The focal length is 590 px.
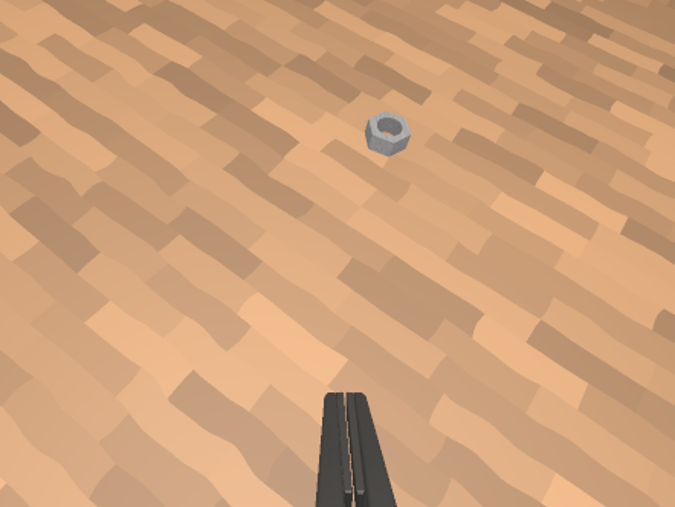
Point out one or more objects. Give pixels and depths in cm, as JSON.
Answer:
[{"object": "nut", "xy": [387, 127], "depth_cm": 39.8}]

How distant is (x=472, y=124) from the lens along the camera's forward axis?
0.419 metres

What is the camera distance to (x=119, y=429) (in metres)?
0.268

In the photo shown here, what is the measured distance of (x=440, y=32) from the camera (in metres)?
0.474

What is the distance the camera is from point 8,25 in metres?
0.403

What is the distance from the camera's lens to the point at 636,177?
414 mm

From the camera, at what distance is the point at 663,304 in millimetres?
359

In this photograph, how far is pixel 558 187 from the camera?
39.8 centimetres

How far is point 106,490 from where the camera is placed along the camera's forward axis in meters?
0.254
